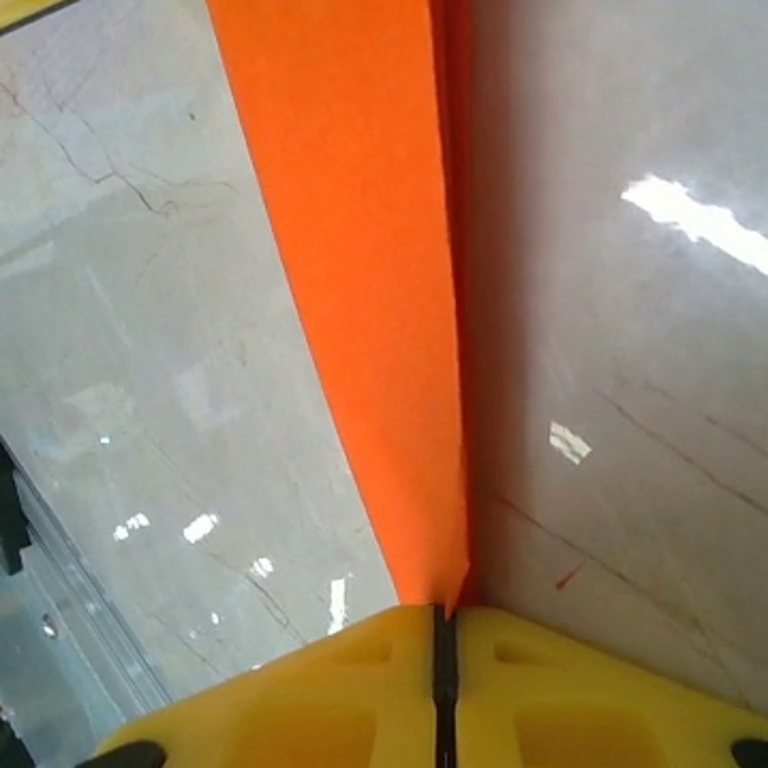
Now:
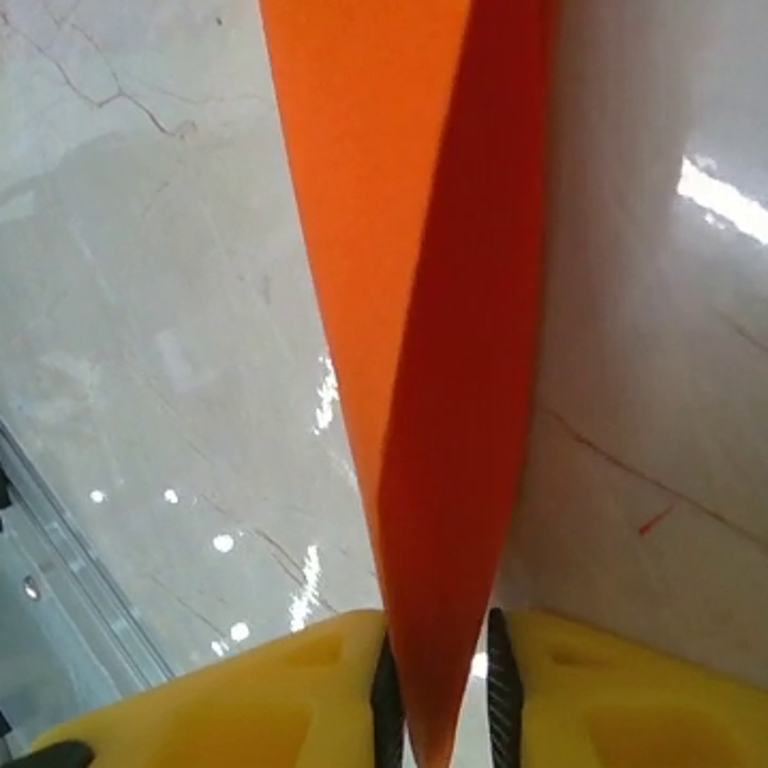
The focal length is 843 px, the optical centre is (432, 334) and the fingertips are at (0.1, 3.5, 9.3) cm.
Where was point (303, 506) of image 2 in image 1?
[283, 554]
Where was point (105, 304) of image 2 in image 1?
[109, 359]
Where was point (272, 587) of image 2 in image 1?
[261, 629]
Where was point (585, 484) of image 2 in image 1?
[510, 541]
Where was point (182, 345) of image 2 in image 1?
[176, 401]
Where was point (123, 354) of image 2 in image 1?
[125, 405]
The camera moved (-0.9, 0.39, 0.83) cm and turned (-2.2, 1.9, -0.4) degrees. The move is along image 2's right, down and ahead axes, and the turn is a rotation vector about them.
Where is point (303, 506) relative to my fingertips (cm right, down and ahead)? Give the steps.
In image 1: (283, 554)
Lens distortion: small
Without the rotation = (283, 554) rotated by (2.2, -1.9, 0.4) degrees = (254, 520)
Disparity in x = 254 - 303 = -49 px
Pixels from centre = 254 - 432 = -178 px
Depth = (focal length × move right - pixels from centre × move ahead) / disparity = (843 × (-0.9) - (-178) × 0.83) / (-49) = (-758.7 - (-147.74)) / (-49) = -610.96 / (-49) = 12.5 cm
Right of the camera = (x - centre x) × depth / focal length = (303 - 432) × 12.5 / 843 = -1.9 cm
Down from the camera = (y - centre y) × depth / focal length = (506 - 334) × 12.5 / 843 = 2.6 cm
From the fingertips = (right, down, depth) - fingertips = (-1.9, 2.6, 12.5) - (0.1, 3.5, 9.3) = (-2.0, -0.9, 3.2) cm
Between the fingers? no
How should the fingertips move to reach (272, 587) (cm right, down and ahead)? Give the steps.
In image 1: (261, 629)
Lens distortion: small
Without the rotation = (261, 629) rotated by (2.2, -1.9, 0.4) degrees = (232, 594)
Disparity in x = 232 - 272 = -40 px
Pixels from centre = 232 - 432 = -200 px
Depth = (focal length × move right - pixels from centre × move ahead) / disparity = (843 × (-0.9) - (-200) × 0.83) / (-40) = (-758.7 - (-166)) / (-40) = -592.7 / (-40) = 14.8 cm
Right of the camera = (x - centre x) × depth / focal length = (272 - 432) × 14.8 / 843 = -2.8 cm
Down from the camera = (y - centre y) × depth / focal length = (587 - 334) × 14.8 / 843 = 4.4 cm
From the fingertips = (right, down, depth) - fingertips = (-2.8, 4.4, 14.8) - (0.1, 3.5, 9.3) = (-2.9, 0.9, 5.5) cm
Between the fingers? no
